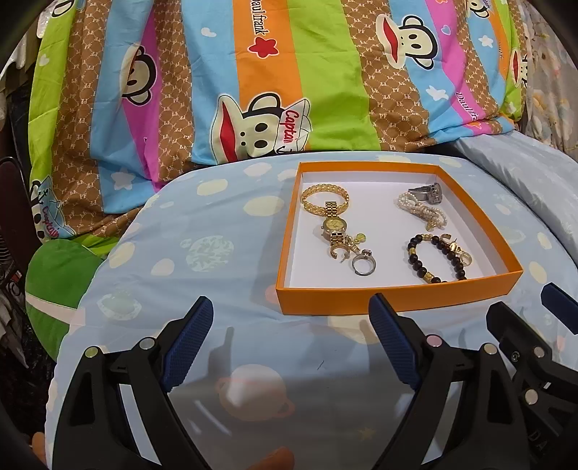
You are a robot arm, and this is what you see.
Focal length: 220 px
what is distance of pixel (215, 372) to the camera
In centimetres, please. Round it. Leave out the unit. 12
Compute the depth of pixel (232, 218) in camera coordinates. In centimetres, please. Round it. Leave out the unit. 26
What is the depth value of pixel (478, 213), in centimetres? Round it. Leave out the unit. 18
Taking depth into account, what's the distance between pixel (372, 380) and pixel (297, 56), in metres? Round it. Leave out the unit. 0.56
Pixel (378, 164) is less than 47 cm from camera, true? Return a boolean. True
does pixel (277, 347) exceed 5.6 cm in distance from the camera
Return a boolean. True
